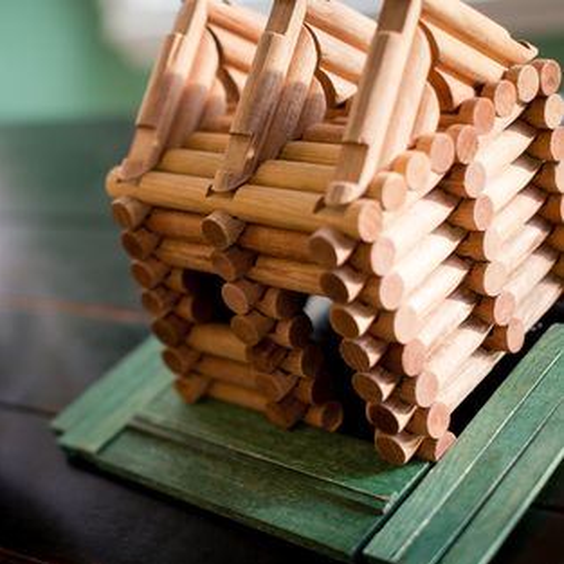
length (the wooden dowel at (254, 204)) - 13.3 cm
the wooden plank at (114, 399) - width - 3.0 cm
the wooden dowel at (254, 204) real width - 1.6 cm
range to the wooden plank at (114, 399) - 81.2 cm
